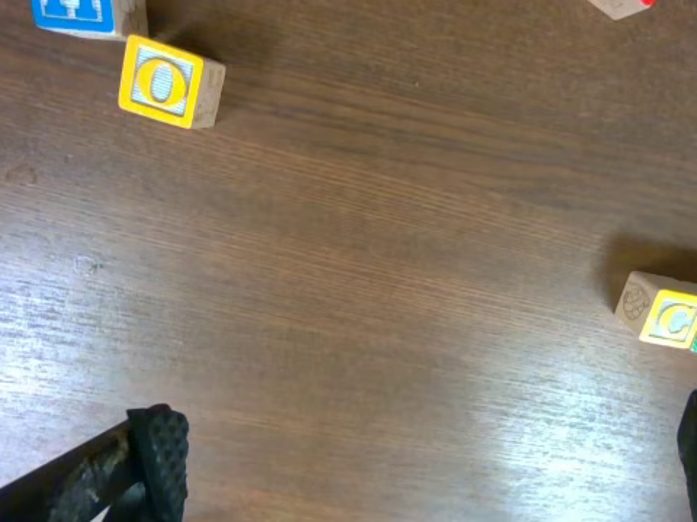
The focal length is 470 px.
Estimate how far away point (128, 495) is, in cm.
7.7
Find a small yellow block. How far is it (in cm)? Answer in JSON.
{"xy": [677, 309], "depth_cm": 24.5}
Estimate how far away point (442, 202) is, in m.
0.25
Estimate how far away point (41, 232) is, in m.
0.24
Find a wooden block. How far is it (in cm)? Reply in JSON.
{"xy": [172, 79], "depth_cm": 19.5}
